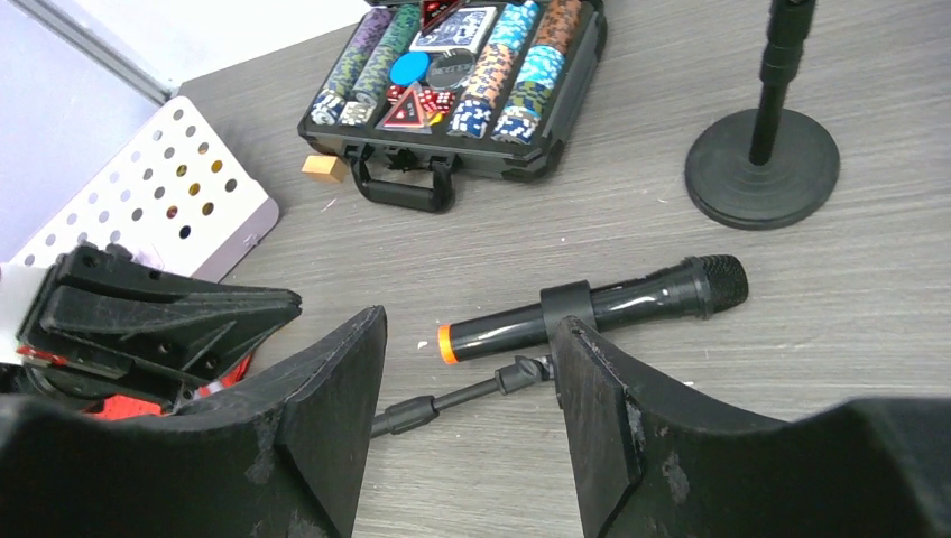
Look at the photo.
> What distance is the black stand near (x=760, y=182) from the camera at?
39.1 cm
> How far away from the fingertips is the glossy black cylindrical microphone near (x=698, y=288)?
26.3 cm
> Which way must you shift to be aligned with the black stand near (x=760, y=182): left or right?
right
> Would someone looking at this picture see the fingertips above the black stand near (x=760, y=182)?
no
